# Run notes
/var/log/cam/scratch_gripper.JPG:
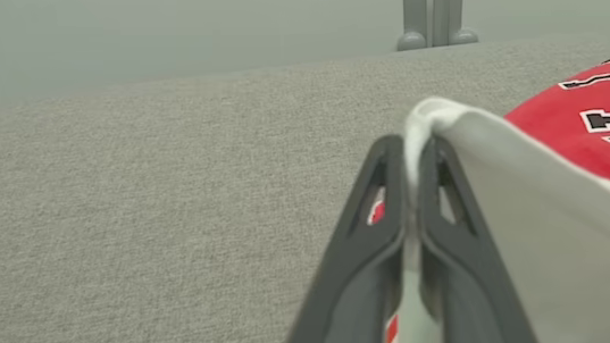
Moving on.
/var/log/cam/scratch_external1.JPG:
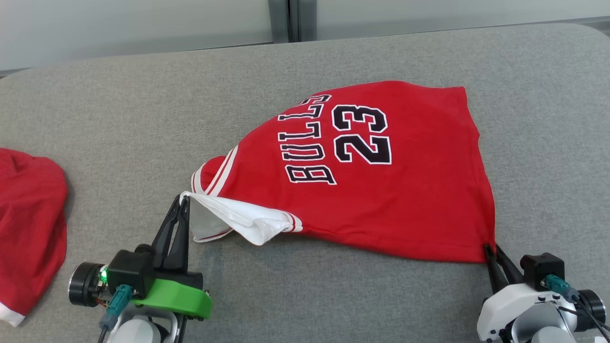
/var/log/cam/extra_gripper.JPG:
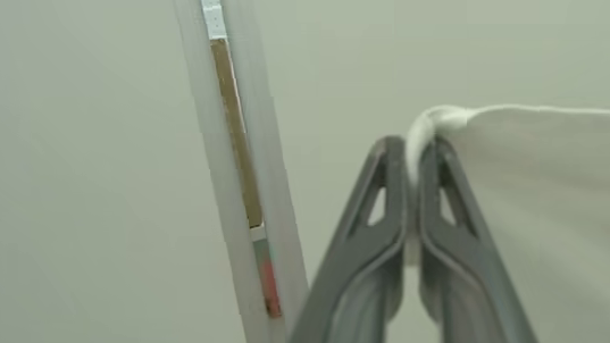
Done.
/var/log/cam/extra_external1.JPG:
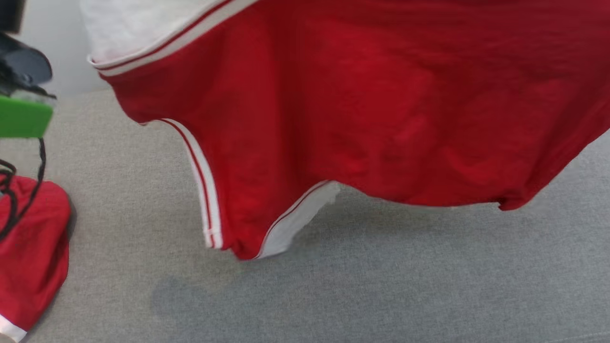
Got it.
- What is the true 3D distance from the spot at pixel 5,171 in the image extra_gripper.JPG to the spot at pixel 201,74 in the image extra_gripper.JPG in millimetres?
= 225
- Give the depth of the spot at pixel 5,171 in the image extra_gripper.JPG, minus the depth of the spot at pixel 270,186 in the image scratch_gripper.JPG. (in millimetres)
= 333
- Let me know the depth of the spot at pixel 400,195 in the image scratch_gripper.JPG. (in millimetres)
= 87
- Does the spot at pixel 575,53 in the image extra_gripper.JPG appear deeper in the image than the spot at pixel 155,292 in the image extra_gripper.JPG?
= yep
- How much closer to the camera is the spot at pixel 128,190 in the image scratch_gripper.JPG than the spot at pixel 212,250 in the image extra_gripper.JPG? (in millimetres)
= 397
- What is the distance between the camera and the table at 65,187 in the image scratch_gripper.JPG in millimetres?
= 312
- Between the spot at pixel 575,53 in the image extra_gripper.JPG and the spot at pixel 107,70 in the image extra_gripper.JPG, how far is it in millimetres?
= 745
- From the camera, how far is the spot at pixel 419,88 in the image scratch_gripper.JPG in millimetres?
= 351
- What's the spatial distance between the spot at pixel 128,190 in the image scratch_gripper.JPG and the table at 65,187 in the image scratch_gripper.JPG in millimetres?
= 37
